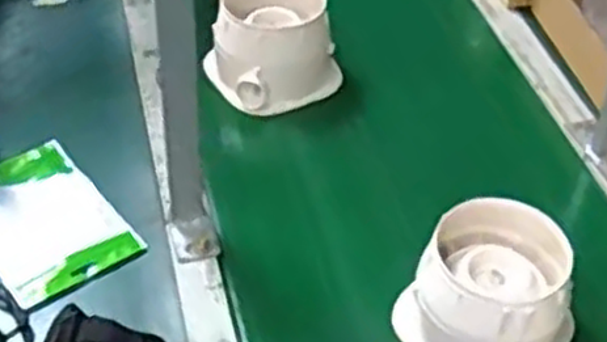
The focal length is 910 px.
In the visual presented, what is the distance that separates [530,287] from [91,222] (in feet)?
1.278

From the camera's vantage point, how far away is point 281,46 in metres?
0.942

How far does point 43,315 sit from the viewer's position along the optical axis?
77.6cm

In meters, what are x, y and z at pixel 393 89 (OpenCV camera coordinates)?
(0.106, -0.095, 1.059)

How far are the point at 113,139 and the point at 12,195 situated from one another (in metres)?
0.117

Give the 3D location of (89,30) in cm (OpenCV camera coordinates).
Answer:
(-24.4, -16.1, 105.3)

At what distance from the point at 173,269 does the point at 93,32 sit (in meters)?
0.361

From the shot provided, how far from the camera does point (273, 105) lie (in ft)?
3.218

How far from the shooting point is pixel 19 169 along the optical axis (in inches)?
34.50

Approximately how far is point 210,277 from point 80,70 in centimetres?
33.0

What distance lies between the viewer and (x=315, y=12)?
963mm

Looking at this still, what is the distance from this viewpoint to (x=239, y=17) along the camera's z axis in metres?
0.978

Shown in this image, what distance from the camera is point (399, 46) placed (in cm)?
109.1

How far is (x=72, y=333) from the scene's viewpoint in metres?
0.704

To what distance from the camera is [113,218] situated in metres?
0.835

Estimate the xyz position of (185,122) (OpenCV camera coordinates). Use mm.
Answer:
(-100, -42, 783)
